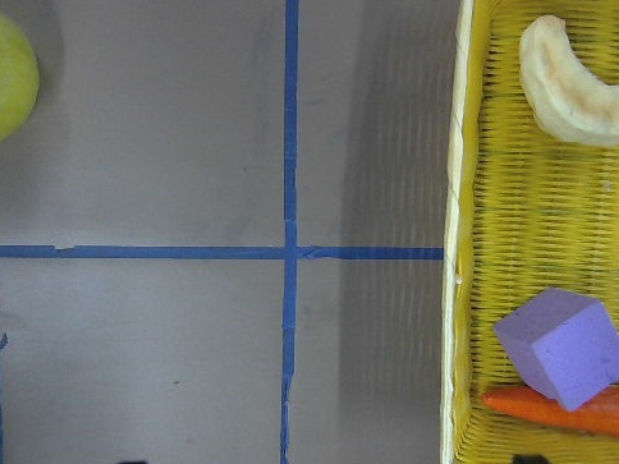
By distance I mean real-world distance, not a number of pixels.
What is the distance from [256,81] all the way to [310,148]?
0.067 m

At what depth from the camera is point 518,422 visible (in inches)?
19.00

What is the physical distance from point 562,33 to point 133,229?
354 mm

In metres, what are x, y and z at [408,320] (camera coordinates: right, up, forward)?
(0.082, -0.073, 0.492)

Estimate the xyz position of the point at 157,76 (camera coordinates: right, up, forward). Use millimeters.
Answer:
(-119, 122, 465)

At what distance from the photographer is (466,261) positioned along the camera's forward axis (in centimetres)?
44.8

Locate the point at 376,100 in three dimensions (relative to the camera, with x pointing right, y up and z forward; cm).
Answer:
(5.2, 10.3, 47.5)

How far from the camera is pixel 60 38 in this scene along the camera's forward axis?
1.508 feet

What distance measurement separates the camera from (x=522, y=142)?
47.7 cm

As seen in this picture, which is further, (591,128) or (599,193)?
(599,193)

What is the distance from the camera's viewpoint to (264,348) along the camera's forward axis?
19.20 inches

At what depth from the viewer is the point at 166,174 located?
0.472m

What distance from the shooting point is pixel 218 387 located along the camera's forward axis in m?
0.489

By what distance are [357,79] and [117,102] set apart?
19.0 cm

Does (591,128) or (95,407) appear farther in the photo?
(95,407)

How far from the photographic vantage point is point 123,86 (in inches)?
18.29

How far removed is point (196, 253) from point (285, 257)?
2.86 inches

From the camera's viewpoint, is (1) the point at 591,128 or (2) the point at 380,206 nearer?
(1) the point at 591,128

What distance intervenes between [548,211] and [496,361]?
0.416 feet

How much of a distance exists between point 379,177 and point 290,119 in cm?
8.4

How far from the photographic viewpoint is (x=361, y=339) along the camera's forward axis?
49.1cm
